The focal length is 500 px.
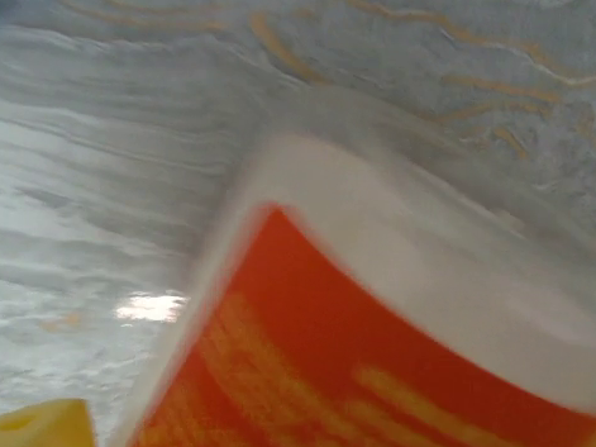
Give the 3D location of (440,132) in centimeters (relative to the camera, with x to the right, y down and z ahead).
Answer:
(2.9, -1.8, 10.0)

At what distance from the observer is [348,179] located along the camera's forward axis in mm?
106

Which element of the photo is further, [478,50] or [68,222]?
[68,222]

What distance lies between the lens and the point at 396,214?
0.106 metres

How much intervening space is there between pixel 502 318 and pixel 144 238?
8.3 centimetres

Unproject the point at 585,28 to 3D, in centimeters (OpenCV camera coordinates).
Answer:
(5.2, -3.6, 9.1)

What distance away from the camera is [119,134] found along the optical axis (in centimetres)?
10.9

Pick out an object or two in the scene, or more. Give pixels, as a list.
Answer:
- orange-labelled bottle [363, 394]

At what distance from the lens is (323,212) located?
0.353 feet

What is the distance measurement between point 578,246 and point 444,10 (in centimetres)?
5.5

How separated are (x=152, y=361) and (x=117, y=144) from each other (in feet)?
0.181

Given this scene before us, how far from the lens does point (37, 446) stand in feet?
0.242

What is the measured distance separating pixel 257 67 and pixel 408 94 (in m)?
0.031

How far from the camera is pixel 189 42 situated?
101mm

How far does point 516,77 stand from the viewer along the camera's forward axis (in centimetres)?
9.5

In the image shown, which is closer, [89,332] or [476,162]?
[476,162]

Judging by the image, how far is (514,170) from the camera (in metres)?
0.100
